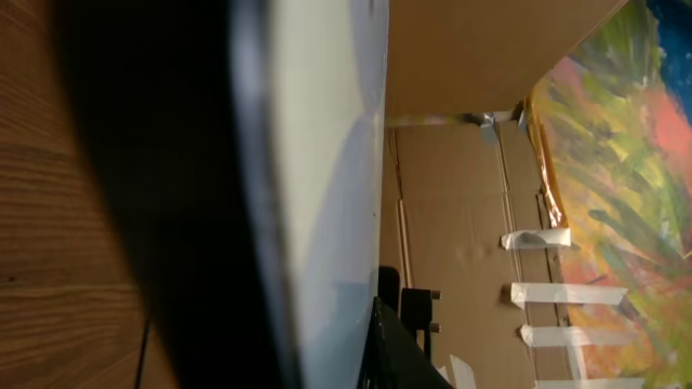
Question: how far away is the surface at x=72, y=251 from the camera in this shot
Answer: Its depth is about 12.3 in.

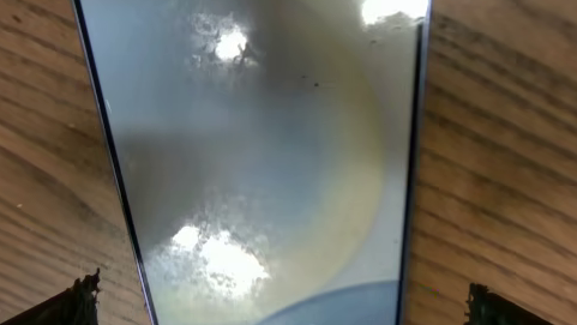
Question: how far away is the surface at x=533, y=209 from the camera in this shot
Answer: Its depth is about 4.4 in.

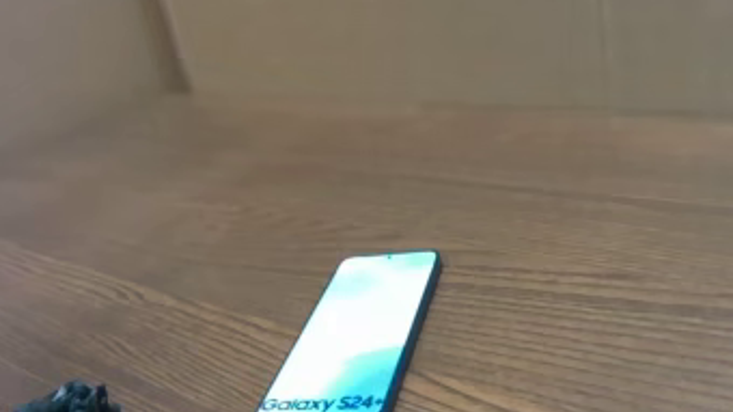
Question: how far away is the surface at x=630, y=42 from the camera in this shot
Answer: Its depth is about 24.1 in.

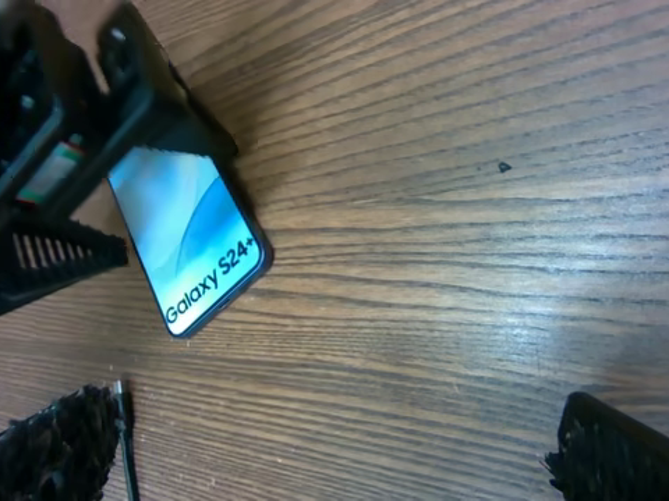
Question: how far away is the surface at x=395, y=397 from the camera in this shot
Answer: Its depth is about 7.3 in.

